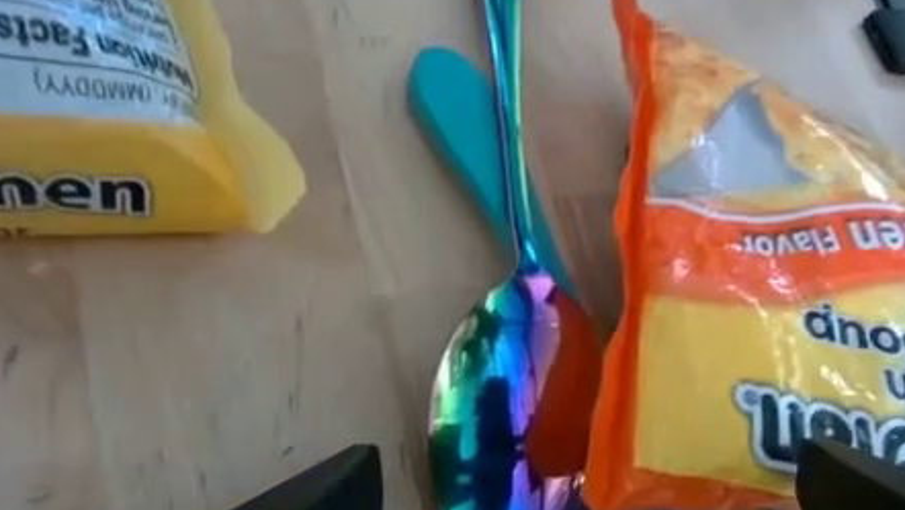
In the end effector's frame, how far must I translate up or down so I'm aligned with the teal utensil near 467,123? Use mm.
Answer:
The gripper should go 52 mm up.
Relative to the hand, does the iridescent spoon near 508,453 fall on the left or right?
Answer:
Looks like left.
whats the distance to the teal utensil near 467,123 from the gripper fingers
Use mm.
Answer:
77 mm, roughly.
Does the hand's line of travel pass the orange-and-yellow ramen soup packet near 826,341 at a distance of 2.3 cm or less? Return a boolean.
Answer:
false
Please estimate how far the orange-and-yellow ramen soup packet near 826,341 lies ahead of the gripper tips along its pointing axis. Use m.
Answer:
Something like 0.022 m.
